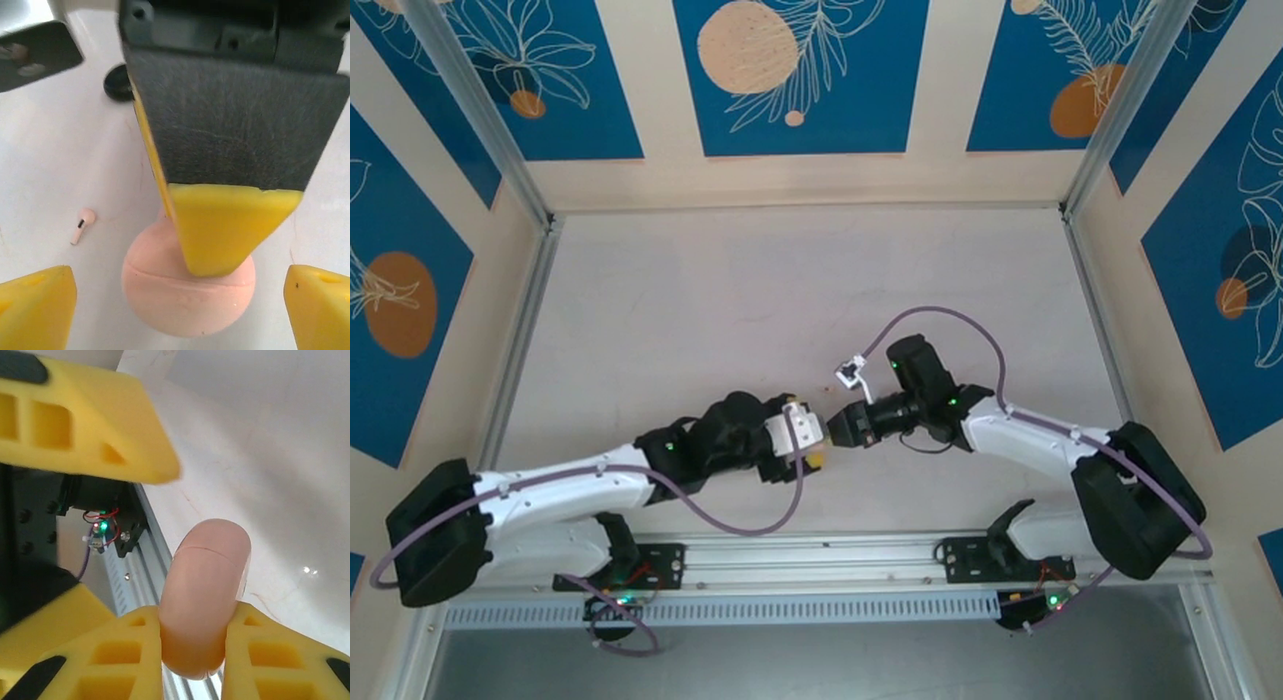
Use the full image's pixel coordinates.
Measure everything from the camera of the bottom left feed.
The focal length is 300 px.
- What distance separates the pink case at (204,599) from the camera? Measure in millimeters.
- 76 mm from the camera.
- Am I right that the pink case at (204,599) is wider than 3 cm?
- No
